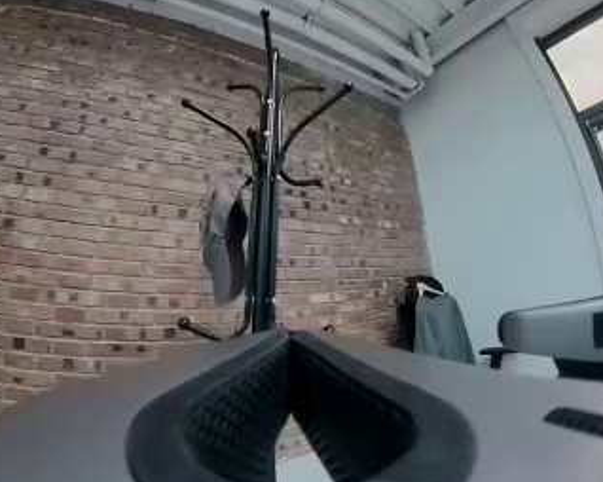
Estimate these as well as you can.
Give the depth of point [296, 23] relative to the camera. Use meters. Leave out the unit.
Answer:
1.29
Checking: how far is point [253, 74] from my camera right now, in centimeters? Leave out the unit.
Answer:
141
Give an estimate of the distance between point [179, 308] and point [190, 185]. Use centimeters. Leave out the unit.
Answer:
50
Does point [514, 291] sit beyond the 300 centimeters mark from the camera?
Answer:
No.
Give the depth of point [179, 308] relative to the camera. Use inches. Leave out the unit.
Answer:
41
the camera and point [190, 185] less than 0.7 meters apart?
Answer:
No.
